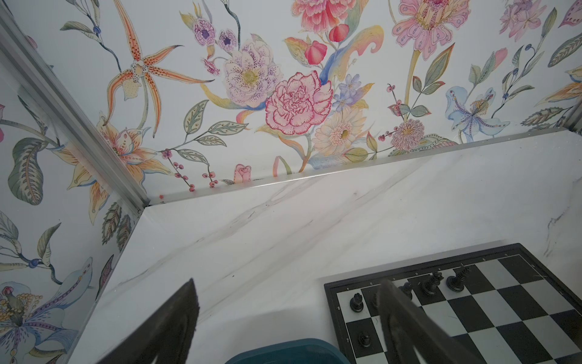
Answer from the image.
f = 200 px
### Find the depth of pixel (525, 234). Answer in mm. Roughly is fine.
353 millimeters.

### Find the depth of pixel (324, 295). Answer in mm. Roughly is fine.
321 millimeters.

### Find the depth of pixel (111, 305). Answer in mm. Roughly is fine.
349 millimeters.

